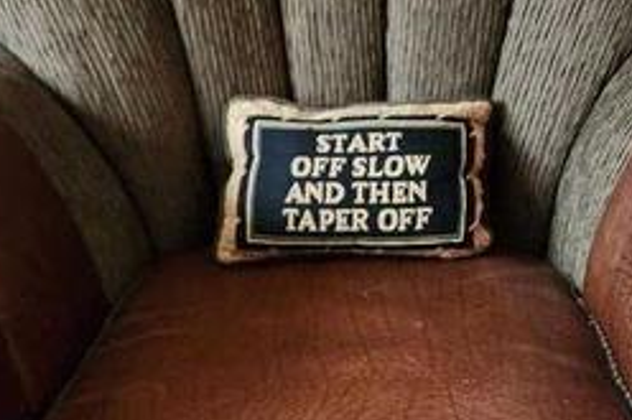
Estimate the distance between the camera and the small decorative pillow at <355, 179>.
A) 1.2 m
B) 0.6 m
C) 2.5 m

A)

